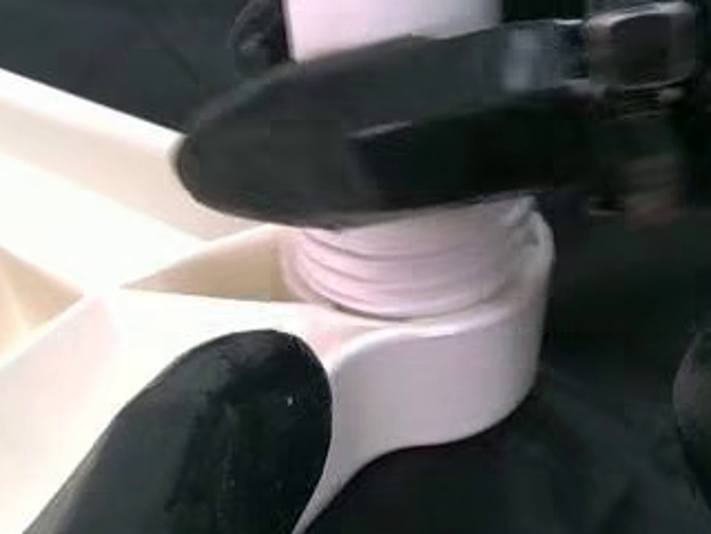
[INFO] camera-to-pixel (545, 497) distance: 17.9cm
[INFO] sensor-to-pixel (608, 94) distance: 12.0cm
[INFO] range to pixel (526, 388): 19.5cm
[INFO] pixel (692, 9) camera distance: 11.5cm
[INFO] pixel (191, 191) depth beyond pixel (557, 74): 3.1cm
